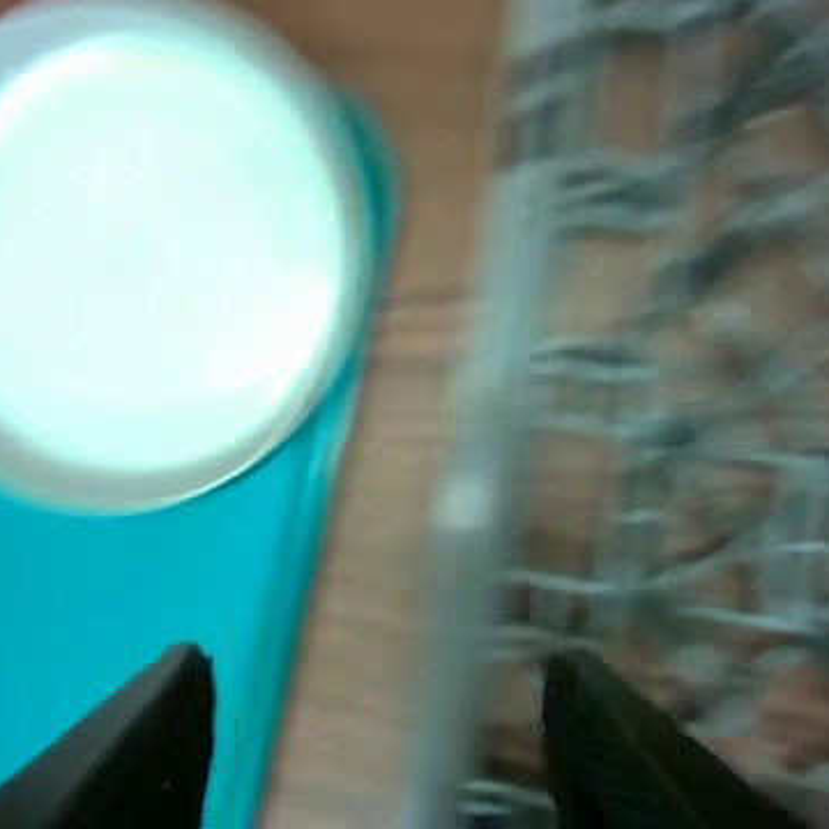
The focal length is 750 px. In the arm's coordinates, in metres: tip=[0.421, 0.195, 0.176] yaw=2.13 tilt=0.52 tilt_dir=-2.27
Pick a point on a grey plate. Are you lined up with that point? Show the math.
Grey plate: pixel (118, 277)
Spot straight below the gripper: (450, 560)
Offset right in the picture ≈ -0.134 m
Offset up in the picture ≈ 0.099 m
Picture right, in the arm's axes = (cos(yaw), sin(yaw)) = (cos(2.13), sin(2.13)) = (-0.531, 0.848)
Picture up, in the arm's axes = (-sin(yaw), cos(yaw)) = (-0.848, -0.531)
Move = offset right * picture right + offset up * picture up = -0.134 * (-0.531, 0.848) + 0.099 * (-0.848, -0.531) = (-0.013, -0.166) m
New position = tip + move = (0.421, 0.195) + (-0.013, -0.166) = (0.408, 0.029) m
Distance to move = sqrt((-0.013)^2 + (-0.166)^2) = 0.167 m
Lined up (within 0.02 m)? 0.167 >= 0.02, so no
